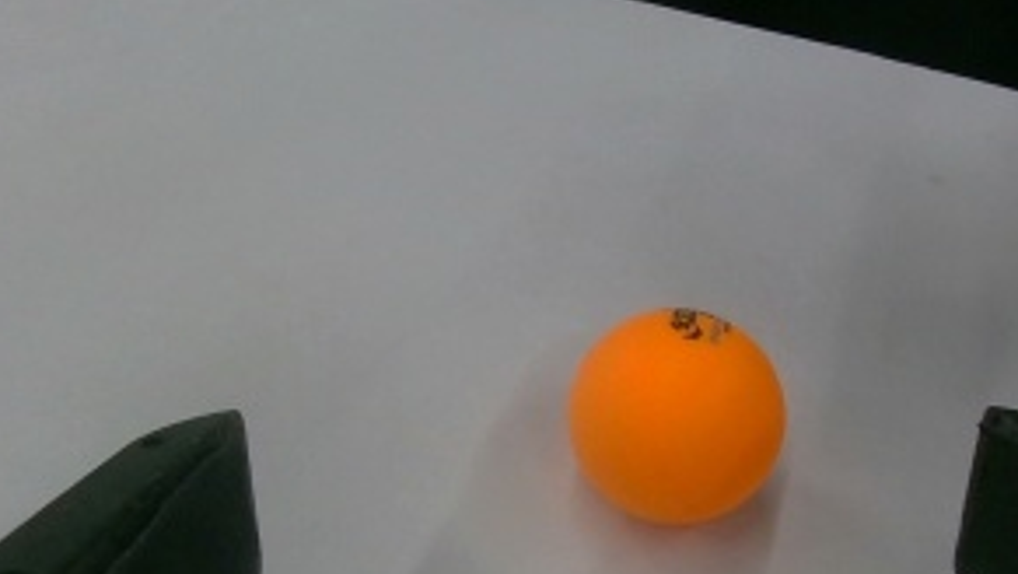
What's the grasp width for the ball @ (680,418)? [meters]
0.038 meters.
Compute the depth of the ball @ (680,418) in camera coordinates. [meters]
0.126 meters.
